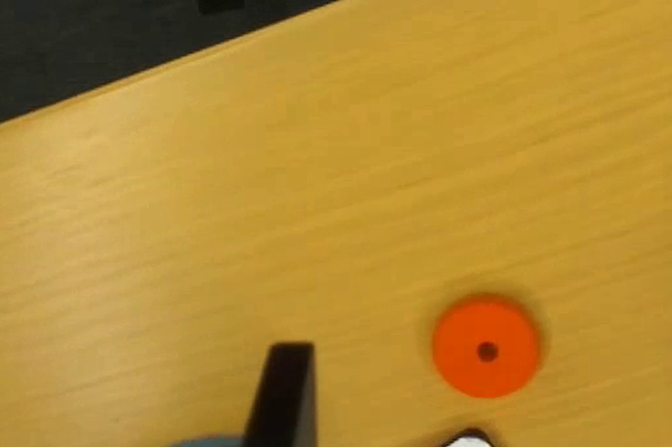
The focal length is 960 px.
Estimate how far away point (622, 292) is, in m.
0.336
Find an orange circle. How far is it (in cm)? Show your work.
Pixel: (487, 343)
Edge pixels: (433, 347), (540, 347)
Size in the image = 540 - 433 = 107 px
Real size: about 3.7 cm
Depth = focal length * real size / size in the image = 960 * 3.7 / 107 = 33.2 cm
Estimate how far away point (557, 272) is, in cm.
33.6
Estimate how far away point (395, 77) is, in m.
0.327
